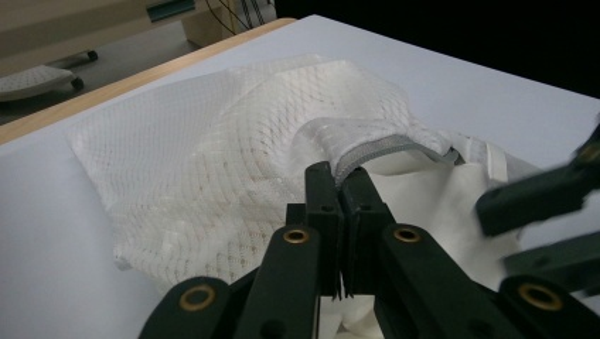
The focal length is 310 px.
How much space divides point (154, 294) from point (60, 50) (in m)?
1.317

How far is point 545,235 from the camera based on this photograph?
21.1 centimetres

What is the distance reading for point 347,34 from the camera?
1.539 ft

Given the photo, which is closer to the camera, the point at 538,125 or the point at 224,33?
the point at 538,125

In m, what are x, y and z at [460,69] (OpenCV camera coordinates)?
(0.198, -0.124, 0.377)

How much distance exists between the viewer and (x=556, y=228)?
0.705 ft

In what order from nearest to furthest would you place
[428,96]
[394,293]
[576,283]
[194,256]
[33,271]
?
[394,293], [576,283], [194,256], [33,271], [428,96]

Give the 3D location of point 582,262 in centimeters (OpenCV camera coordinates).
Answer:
(9.7, 3.2, 10.5)

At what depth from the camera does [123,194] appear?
0.788ft

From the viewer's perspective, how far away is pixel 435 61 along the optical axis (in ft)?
1.298

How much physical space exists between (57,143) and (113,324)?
8.82 inches

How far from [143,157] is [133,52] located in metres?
1.818

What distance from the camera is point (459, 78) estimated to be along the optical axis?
0.364 meters

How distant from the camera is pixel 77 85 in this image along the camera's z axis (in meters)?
1.513

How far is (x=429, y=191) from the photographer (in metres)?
0.134

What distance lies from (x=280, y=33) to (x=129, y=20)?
41.42 inches

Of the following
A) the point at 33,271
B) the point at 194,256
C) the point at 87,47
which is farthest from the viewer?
the point at 87,47

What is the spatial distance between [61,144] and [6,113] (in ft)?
4.946

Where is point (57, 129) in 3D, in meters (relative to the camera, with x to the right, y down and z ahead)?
(-0.268, -0.045, 0.336)

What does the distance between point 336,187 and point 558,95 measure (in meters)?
0.361

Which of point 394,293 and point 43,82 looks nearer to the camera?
point 394,293

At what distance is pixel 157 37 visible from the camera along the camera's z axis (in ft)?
6.191

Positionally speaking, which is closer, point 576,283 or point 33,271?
point 576,283
